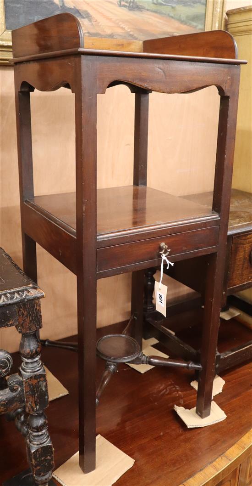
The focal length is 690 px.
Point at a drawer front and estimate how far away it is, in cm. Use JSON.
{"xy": [154, 248], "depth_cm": 135.5}
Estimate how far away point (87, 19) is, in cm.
162.5
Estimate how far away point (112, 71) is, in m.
1.203
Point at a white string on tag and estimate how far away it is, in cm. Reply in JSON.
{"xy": [162, 268], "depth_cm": 136.6}
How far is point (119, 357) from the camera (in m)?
1.505
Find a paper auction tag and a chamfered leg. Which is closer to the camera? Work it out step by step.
Paper auction tag: at (161, 298), depth ~ 139.8 cm
Chamfered leg: at (86, 251), depth ~ 126.1 cm
Depths: 126.1 < 139.8
Closer: chamfered leg
